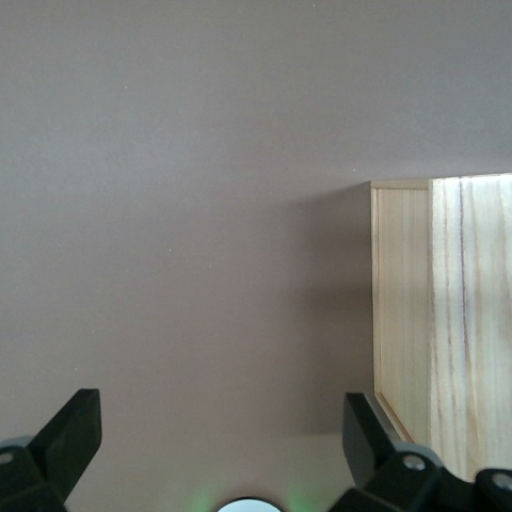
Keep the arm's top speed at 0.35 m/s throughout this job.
remaining gripper advance to the box seen at 501,320? Answer: About 26.8 cm along the axis.
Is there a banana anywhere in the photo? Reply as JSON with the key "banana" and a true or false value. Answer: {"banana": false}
Is the gripper to the left of the box seen at 501,320 in the image? Answer: yes
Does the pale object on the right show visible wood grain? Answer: Yes, its surface shows wood grain.
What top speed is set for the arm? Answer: 0.35 m/s
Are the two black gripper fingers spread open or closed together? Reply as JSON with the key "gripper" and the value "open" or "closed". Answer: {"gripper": "open"}
